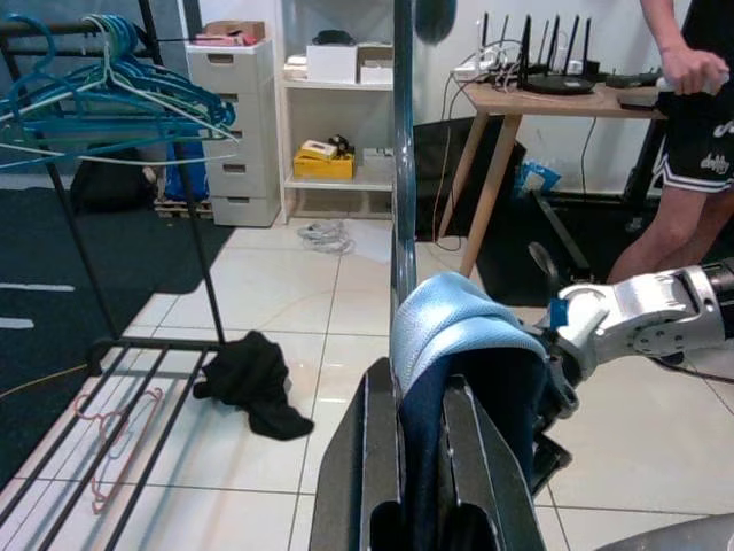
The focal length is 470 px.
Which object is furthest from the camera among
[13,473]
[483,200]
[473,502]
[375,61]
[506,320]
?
[375,61]

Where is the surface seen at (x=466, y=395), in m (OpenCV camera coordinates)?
(0.017, 0.021, 0.083)

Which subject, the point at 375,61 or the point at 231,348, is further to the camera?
the point at 375,61

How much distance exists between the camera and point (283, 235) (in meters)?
1.98

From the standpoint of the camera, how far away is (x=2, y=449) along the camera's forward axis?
101.9cm

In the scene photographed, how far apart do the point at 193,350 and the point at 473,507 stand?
121.8 centimetres

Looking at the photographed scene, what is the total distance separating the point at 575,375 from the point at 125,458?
1.03 m

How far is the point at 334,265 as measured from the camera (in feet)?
5.94

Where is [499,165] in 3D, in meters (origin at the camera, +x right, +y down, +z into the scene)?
(0.357, -0.305, 1.289)

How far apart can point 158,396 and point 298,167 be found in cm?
112.9

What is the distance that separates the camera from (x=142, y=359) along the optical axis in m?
1.27

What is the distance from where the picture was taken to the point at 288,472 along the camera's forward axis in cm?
105.1

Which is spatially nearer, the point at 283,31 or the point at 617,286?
the point at 617,286

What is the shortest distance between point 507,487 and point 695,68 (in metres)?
1.14

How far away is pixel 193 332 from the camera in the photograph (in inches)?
55.03

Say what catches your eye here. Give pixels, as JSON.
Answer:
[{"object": "person", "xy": [688, 138]}]

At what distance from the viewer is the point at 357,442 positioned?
81mm

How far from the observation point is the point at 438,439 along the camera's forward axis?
79mm
